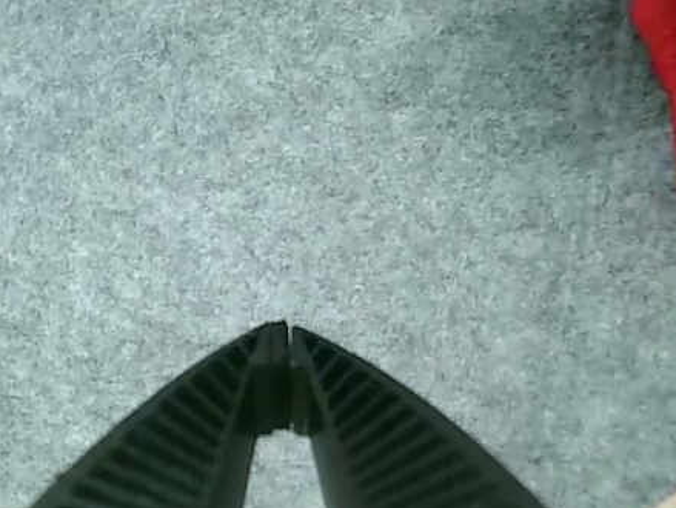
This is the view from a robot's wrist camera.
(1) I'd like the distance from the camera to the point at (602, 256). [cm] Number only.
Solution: 22.7
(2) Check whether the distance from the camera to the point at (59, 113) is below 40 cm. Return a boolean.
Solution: True
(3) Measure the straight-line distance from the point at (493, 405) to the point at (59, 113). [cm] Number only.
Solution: 19.0
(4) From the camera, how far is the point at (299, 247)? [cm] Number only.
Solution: 24.8
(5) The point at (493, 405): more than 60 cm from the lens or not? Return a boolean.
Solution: False
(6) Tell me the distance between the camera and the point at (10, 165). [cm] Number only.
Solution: 26.4
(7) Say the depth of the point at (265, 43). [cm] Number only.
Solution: 23.3
